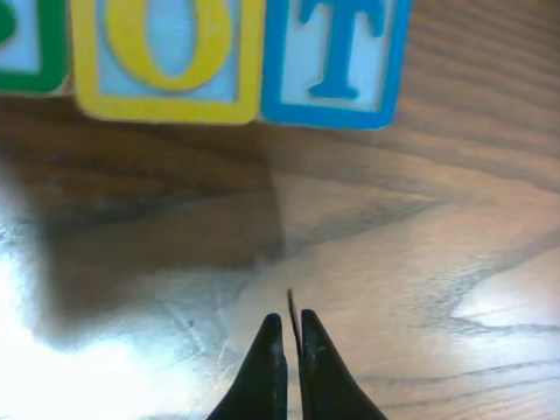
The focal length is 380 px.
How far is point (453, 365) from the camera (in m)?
0.16
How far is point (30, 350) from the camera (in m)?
0.10
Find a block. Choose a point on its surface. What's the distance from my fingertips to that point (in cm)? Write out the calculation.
Where the fingertips would meet: at (281, 347), depth ≈ 9.5 cm
Block: at (167, 62), depth ≈ 6.2 cm
Forward = object depth - fingertip depth = 6.2 - 9.5 = -3.3 cm
Right of the fingertips ≈ -1.9 cm
Down from the fingertips ≈ -5.9 cm
Distance = √(forward² + right² + down²) = √((-3.3)² + (-1.9)² + (-5.9)²) = 7.0 cm
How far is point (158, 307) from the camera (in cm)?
10.5
